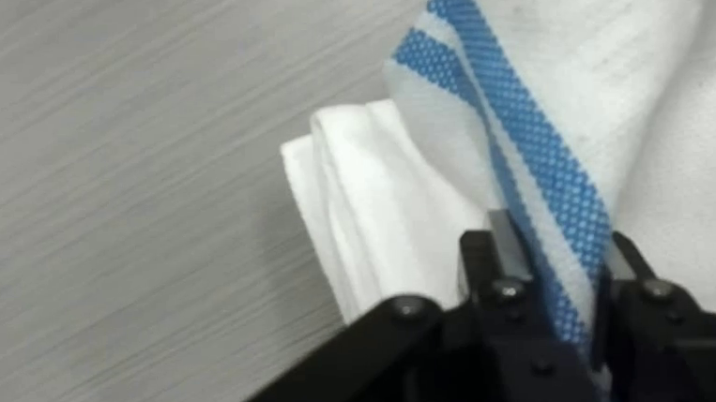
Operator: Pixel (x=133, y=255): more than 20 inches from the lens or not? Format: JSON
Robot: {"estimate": false}
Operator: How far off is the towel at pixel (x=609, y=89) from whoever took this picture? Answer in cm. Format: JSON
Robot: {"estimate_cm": 14.6}
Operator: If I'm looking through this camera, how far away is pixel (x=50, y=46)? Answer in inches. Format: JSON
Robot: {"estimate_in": 10.2}
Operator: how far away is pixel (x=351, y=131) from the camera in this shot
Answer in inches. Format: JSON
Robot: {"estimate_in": 7.2}
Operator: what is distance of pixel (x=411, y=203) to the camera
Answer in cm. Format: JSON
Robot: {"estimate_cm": 17.7}
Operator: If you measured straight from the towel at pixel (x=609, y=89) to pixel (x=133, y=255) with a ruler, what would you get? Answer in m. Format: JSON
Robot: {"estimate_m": 0.185}
